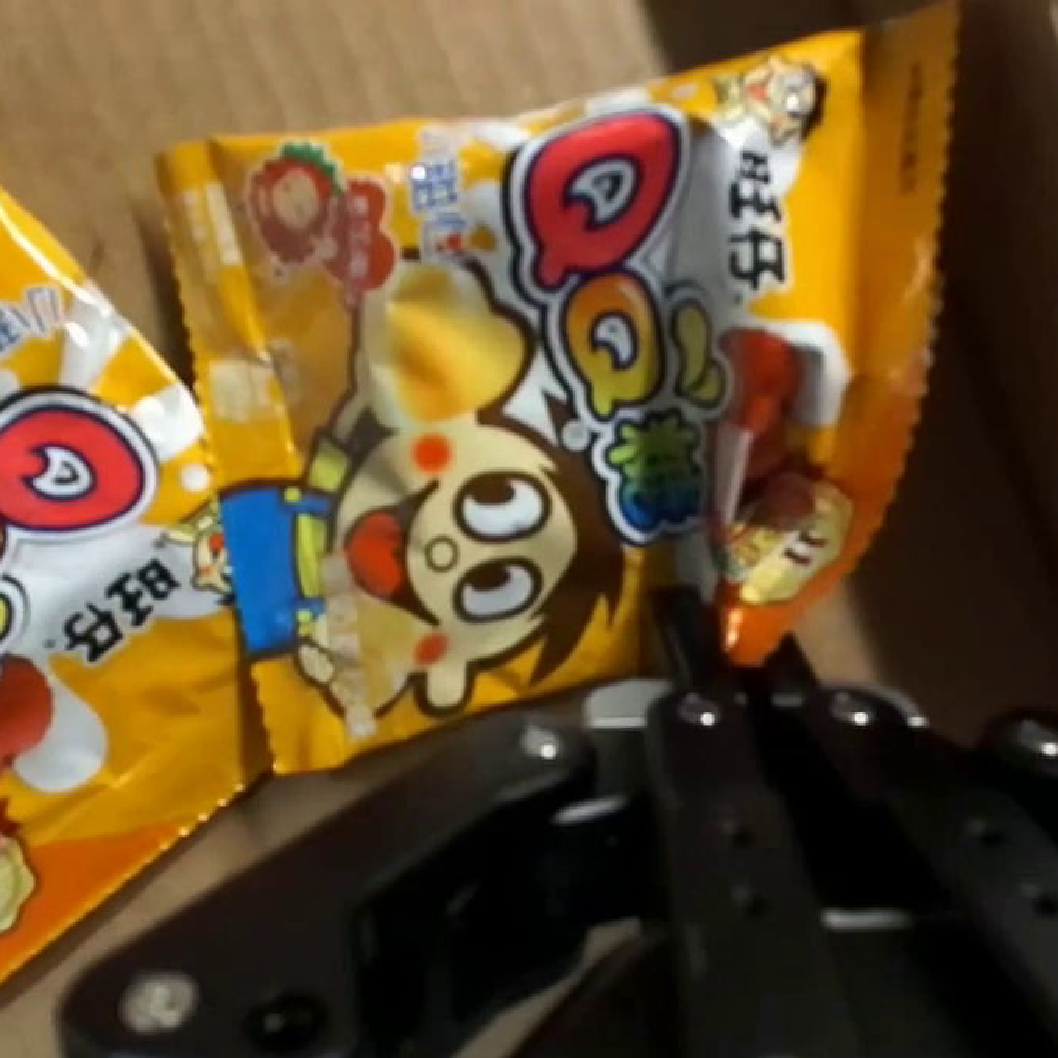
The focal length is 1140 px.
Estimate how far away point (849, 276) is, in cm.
14.5
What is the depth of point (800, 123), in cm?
14.2
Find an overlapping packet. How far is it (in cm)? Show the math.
Location: (558, 317)
Opposite edges: (217, 462), (928, 330)
Size in pixels = sqrt((928 - 217)^2 + (462 - 330)^2) = 723 px
Actual size: about 10.1 cm
Distance from the camera = focal length * actual size / size in pixels = 1140 * 10.1 / 723 = 15.9 cm
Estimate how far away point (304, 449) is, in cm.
17.2
